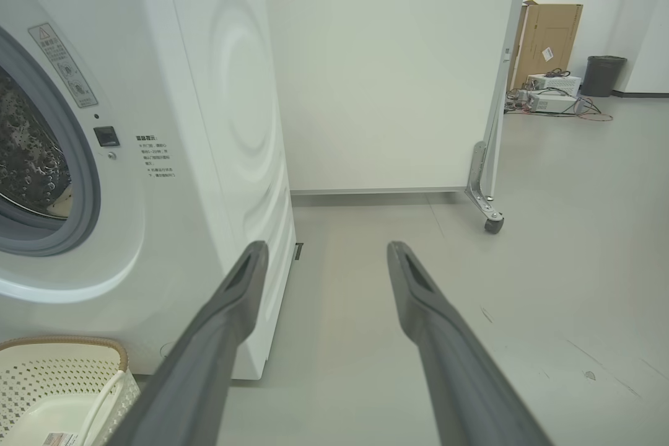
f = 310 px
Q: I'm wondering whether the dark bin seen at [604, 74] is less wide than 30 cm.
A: Yes.
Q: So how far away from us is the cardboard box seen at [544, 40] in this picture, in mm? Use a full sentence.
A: The cardboard box seen at [544, 40] is at a depth of 2315 mm.
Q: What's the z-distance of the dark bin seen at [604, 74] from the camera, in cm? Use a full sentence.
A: From the viewpoint of this photo, the dark bin seen at [604, 74] is 218.8 cm away.
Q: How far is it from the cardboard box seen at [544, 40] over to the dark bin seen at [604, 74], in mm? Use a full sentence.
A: The vector from the cardboard box seen at [544, 40] to the dark bin seen at [604, 74] has a length of 512 mm.
